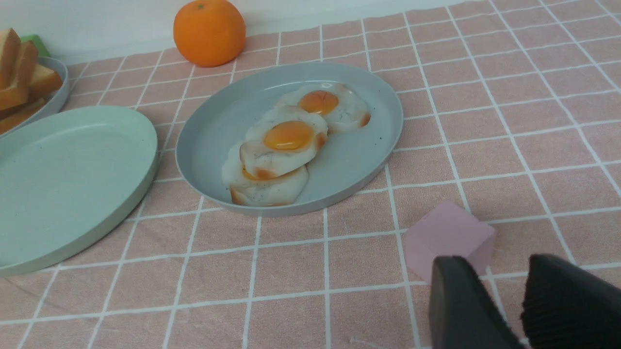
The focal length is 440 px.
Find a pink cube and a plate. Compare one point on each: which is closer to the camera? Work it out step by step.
Pink cube: at (449, 233), depth ≈ 23.5 cm
Plate: at (350, 160), depth ≈ 34.1 cm
Comparison: 23.5 < 34.1
Closer to the camera: pink cube
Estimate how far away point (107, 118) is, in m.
0.423
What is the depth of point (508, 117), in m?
0.350
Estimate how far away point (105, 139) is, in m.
0.416
